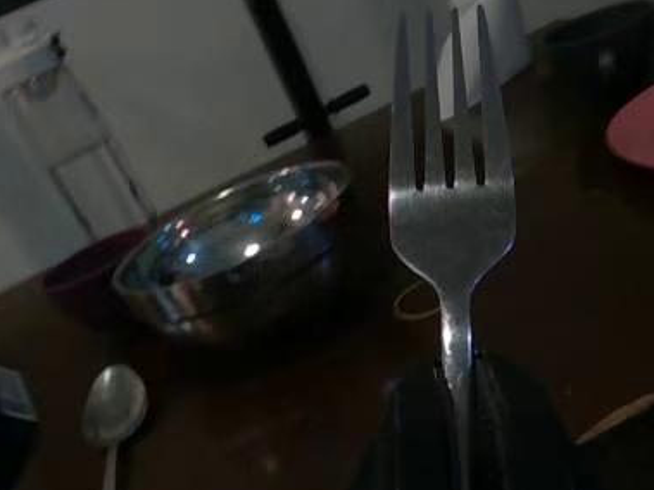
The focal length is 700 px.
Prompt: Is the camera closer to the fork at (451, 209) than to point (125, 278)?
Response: Yes.

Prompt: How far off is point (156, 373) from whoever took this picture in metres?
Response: 0.477 m.

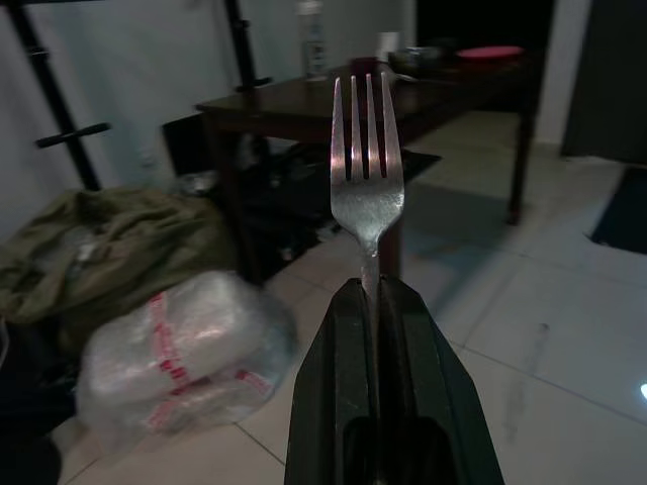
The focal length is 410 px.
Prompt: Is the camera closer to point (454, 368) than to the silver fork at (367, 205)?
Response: Yes.

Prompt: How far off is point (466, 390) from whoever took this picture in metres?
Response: 0.081 m.

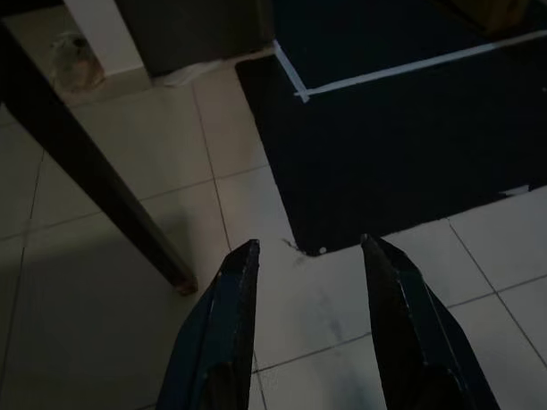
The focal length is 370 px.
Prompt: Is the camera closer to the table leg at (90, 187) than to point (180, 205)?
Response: Yes.

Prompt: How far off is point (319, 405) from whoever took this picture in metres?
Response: 0.709 m.

